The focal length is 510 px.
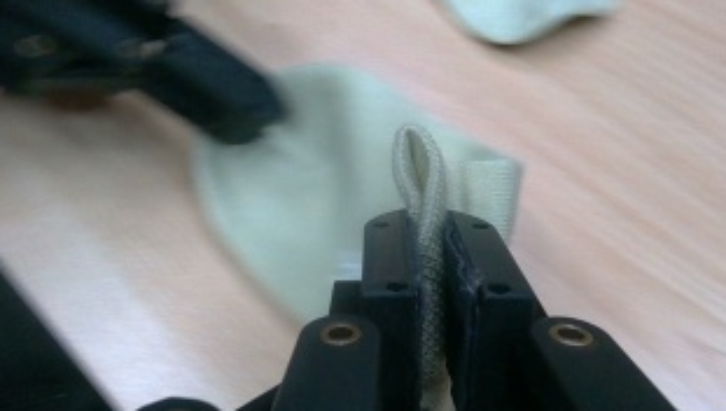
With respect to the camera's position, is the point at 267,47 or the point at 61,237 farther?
the point at 267,47

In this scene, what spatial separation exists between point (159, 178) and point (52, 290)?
47 mm

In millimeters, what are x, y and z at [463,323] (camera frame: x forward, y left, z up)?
(80, -16, -19)

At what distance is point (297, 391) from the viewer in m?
0.06

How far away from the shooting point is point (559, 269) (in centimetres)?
15.7

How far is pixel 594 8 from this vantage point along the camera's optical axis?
198 millimetres

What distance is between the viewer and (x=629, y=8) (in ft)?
0.71

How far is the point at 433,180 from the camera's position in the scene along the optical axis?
0.410 feet

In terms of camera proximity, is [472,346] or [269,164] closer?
[472,346]

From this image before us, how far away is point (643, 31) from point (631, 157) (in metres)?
0.07

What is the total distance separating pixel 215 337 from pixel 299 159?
0.203 ft

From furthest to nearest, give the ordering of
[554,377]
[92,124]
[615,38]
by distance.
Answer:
1. [615,38]
2. [92,124]
3. [554,377]

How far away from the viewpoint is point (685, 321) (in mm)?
150

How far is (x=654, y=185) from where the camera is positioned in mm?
173

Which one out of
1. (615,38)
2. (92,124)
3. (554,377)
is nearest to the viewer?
(554,377)

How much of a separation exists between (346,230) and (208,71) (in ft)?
0.20

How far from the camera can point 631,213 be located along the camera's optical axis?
167mm

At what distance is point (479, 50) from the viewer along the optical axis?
20.3 cm

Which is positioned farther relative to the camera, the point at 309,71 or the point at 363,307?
the point at 309,71

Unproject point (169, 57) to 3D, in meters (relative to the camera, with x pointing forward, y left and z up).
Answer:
(0.145, 0.054, 0.041)

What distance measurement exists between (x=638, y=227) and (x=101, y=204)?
17.6 cm

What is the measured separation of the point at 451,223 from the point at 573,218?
0.08 metres

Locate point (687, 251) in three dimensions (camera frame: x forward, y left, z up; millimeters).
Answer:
(161, -106, -15)
